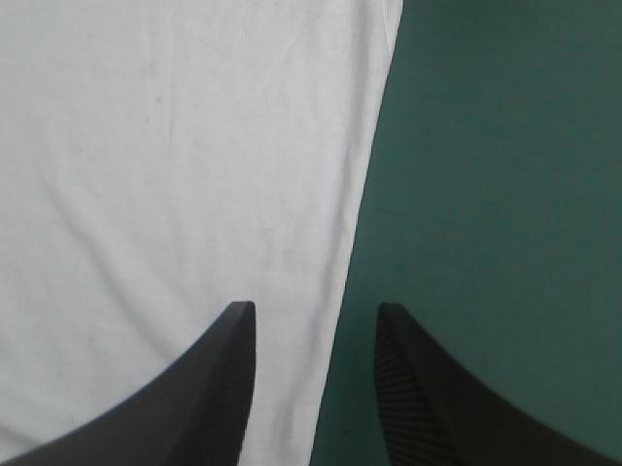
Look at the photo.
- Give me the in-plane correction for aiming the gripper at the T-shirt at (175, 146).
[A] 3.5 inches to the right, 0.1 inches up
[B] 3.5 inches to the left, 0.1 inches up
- [B] 3.5 inches to the left, 0.1 inches up
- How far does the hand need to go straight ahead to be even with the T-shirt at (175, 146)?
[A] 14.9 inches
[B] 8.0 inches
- [B] 8.0 inches
